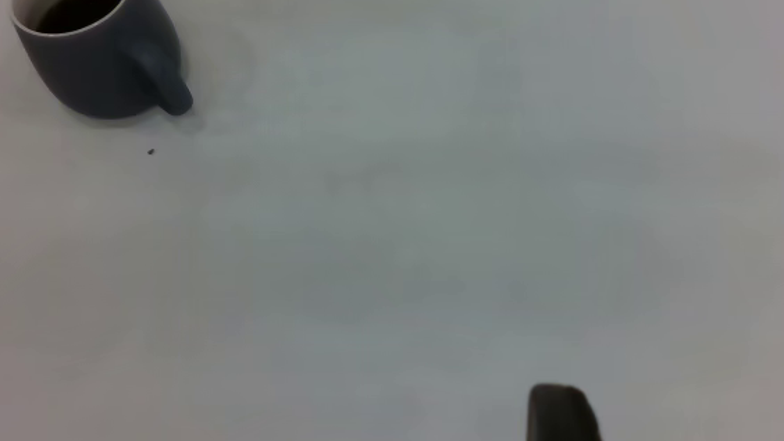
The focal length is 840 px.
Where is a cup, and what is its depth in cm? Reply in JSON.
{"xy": [96, 38], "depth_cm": 53.8}
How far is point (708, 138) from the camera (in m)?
0.562
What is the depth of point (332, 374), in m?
0.498
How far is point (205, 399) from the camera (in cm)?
49.6
